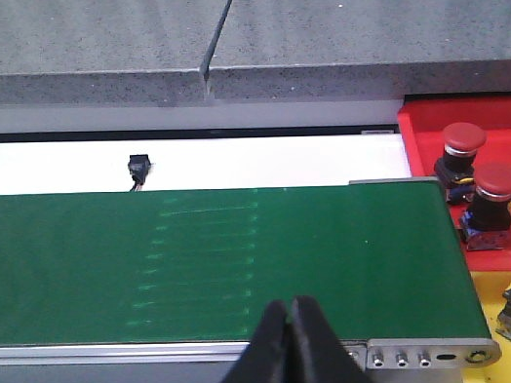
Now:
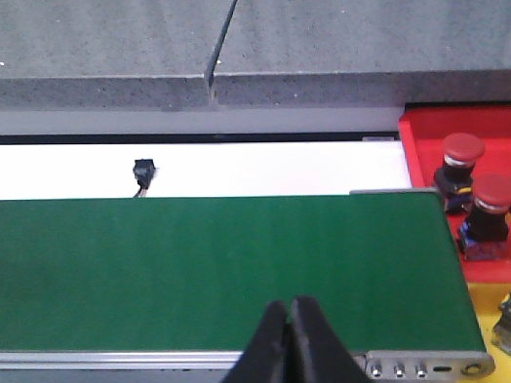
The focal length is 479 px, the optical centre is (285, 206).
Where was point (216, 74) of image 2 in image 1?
[211, 68]
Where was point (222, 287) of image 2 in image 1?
[220, 278]
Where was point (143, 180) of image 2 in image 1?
[138, 176]
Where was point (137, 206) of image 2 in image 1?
[133, 199]
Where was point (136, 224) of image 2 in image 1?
[131, 217]
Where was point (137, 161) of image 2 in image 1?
[131, 156]
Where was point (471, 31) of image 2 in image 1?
[469, 22]
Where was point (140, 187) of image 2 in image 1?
[135, 182]
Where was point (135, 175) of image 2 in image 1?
[129, 171]
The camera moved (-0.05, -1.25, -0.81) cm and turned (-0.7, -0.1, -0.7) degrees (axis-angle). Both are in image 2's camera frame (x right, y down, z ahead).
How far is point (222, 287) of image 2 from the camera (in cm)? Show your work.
Match in image 1: (220, 278)
Lens distortion: small
Without the rotation = (220, 278) rotated by (0.7, 0.1, 0.7) degrees = (220, 271)
Parallax in y = 271 − 287 = -16 px
Pixels from centre = 271 − 206 = 65 px
Depth = (focal length × move down − pixels from centre × move ahead) / parallax = (479 × (-1.25) − 65 × (-0.81)) / (-16) = (-598.75 − (-52.65)) / (-16) = -546.1 / (-16) = 34.1 cm
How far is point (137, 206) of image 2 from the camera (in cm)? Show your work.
Match in image 1: (133, 199)
Lens distortion: small
Without the rotation = (133, 199) rotated by (0.7, 0.1, 0.7) degrees = (134, 191)
Parallax in y = 191 − 206 = -15 px
Pixels from centre = 191 − 206 = -15 px
Depth = (focal length × move down − pixels from centre × move ahead) / parallax = (479 × (-1.25) − (-15) × (-0.81)) / (-15) = (-598.75 − 12.15) / (-15) = -610.9 / (-15) = 40.7 cm
